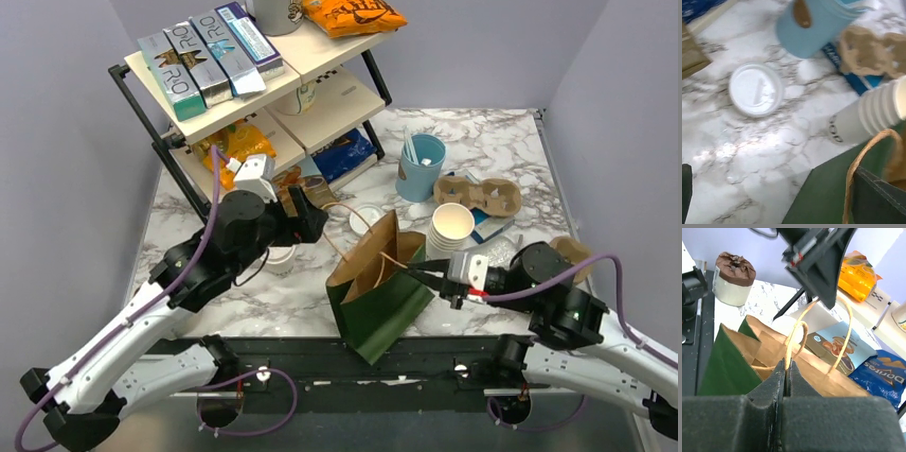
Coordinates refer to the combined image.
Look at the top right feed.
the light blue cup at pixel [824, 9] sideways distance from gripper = Right by 0.074 m.
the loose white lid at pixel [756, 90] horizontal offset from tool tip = Left by 0.034 m.
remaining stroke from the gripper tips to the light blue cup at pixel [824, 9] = 0.341 m.
